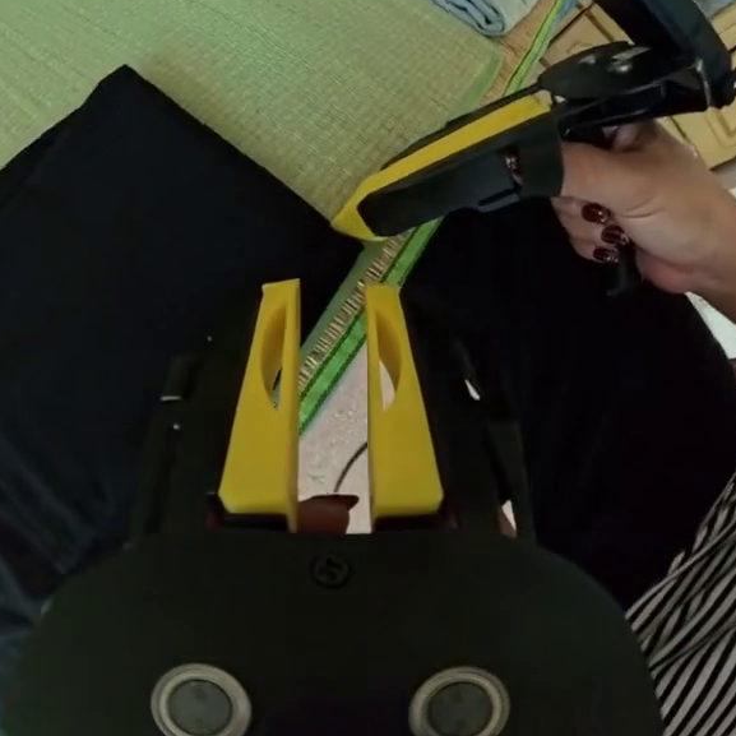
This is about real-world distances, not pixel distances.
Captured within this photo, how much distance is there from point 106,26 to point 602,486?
654mm

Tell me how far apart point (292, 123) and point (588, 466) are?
1.279ft

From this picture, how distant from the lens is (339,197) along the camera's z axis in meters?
0.274

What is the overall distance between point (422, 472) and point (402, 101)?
362 mm

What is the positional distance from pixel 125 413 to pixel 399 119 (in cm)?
35.3

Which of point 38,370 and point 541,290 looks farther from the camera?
point 541,290

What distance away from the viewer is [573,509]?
0.273 metres

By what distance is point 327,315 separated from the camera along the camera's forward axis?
0.278 m

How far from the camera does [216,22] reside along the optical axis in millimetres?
231

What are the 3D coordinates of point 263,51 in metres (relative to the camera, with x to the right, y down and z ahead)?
(-0.098, -0.306, 0.249)

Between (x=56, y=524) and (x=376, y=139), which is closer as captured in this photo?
(x=56, y=524)

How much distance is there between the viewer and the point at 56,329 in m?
0.197

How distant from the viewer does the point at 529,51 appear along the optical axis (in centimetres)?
36.0

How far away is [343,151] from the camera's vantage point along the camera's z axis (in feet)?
0.903

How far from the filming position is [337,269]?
26.0 centimetres

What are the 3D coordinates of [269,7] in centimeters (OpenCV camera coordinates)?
(-9.9, -38.8, 24.8)

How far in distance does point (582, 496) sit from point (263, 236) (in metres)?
0.331

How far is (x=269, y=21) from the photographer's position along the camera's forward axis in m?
0.249

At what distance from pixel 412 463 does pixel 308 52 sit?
0.387 metres

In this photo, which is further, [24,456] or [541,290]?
[541,290]

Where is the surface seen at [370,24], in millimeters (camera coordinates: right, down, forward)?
(14, -385, 286)
